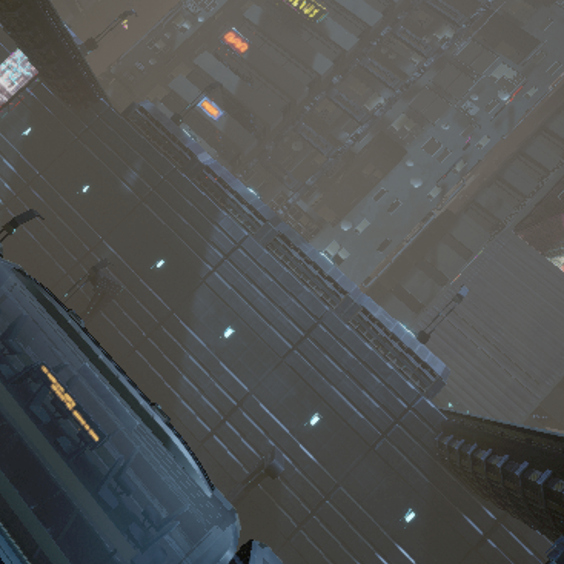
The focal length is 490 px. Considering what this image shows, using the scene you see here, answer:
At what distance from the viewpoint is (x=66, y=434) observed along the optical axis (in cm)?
1054

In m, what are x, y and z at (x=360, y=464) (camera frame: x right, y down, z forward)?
(3.62, 8.88, 25.77)

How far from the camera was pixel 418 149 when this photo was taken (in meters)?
42.0

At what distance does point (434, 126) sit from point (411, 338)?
73.9ft

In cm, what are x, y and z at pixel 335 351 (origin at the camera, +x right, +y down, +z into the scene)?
(258, 347, 2645)

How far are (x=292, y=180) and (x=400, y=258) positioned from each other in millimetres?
10902

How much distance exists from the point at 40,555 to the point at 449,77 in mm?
44897

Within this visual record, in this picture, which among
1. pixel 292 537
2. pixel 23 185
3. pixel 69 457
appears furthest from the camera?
pixel 23 185

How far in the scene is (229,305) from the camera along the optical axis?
26.7 metres

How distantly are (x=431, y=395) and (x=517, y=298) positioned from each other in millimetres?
15779

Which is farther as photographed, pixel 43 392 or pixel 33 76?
pixel 33 76

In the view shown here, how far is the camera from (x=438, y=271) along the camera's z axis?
42.1m

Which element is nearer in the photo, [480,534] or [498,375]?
[480,534]

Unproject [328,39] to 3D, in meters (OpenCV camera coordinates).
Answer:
(3.66, -20.32, 40.52)

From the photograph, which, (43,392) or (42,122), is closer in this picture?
(43,392)

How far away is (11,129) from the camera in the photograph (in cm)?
2837

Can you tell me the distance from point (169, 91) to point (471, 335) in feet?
104

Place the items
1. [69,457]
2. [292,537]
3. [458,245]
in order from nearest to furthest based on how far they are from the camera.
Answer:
[69,457] → [292,537] → [458,245]

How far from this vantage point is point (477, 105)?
42757 mm

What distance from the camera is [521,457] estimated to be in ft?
59.6

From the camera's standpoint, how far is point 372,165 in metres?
46.5

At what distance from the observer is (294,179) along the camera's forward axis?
1550 inches

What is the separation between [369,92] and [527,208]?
15.5m
